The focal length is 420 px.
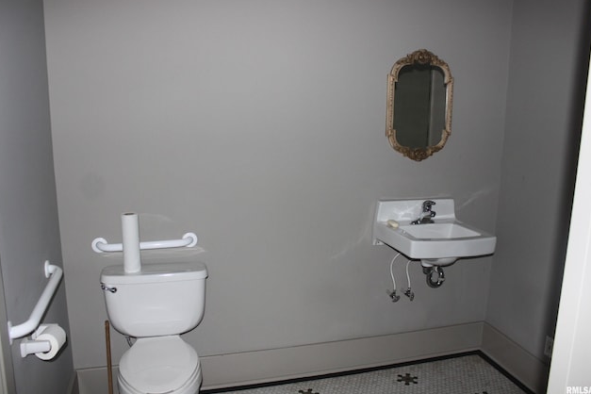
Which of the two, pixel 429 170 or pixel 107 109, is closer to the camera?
pixel 107 109

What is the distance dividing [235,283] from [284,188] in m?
0.59

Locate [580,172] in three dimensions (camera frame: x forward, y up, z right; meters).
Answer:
(0.55, 0.03, 0.37)

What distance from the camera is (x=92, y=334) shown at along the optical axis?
7.23ft

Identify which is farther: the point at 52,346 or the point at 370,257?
the point at 370,257

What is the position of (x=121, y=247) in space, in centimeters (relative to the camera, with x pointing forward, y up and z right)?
(211, -25, -87)

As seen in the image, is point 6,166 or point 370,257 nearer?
point 6,166

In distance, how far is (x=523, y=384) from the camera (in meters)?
2.41

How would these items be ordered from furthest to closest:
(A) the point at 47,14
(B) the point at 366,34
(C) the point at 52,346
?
(B) the point at 366,34 > (A) the point at 47,14 > (C) the point at 52,346

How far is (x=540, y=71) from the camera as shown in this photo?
227 cm

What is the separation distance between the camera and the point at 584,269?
547mm

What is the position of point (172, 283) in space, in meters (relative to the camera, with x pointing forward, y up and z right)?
(2.03, -0.41, -0.59)

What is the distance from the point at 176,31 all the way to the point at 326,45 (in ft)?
2.50

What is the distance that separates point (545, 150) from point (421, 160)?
634mm

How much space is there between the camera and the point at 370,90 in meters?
2.31

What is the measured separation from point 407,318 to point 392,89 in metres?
1.39

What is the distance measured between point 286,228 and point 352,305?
0.64m

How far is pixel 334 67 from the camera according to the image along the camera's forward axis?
225 centimetres

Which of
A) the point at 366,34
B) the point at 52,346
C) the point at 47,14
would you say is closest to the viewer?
the point at 52,346

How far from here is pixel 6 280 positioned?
1.28 meters

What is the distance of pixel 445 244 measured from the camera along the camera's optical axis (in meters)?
2.13

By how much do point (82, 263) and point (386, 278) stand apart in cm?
169

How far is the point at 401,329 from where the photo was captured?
8.60ft
